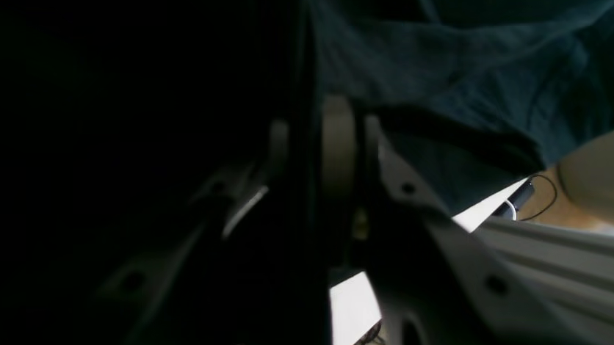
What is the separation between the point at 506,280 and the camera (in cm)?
6.4

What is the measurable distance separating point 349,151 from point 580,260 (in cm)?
25.3

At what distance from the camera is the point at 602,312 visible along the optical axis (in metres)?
0.24

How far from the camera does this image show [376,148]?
0.317 ft

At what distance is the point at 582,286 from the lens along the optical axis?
254 mm

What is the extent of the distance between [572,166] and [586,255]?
1.42 m

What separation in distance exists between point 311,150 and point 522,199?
5.012 feet

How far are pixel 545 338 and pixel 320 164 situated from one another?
58 mm

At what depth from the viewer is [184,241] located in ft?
0.24

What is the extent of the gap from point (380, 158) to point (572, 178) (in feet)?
5.52

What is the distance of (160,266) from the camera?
66 millimetres

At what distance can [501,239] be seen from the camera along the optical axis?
12.66 inches

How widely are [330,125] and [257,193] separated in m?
0.03

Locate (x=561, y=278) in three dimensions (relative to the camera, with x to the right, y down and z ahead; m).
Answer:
(0.171, 0.071, 0.265)

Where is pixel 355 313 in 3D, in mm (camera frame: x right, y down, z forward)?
(22, 64, 186)

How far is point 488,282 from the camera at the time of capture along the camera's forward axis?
6.5 cm

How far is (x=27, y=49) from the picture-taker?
12.2 centimetres

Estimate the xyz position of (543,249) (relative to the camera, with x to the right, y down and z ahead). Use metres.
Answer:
(0.174, 0.057, 0.291)
